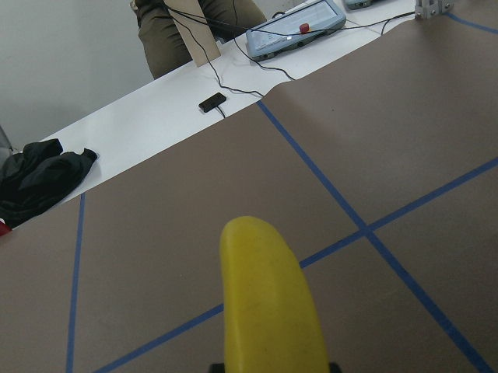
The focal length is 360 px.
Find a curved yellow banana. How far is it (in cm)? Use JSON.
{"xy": [274, 336], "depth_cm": 12.8}
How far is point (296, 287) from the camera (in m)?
0.149
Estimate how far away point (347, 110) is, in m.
0.588
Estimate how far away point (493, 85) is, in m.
0.485
